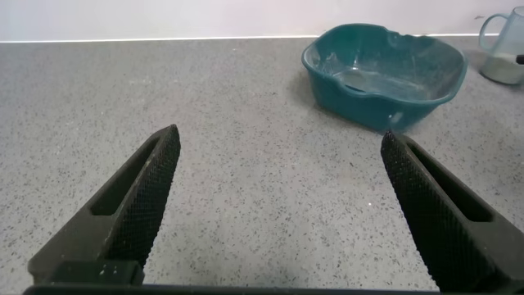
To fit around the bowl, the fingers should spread 0.190 meters.
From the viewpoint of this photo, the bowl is 0.469 meters away.
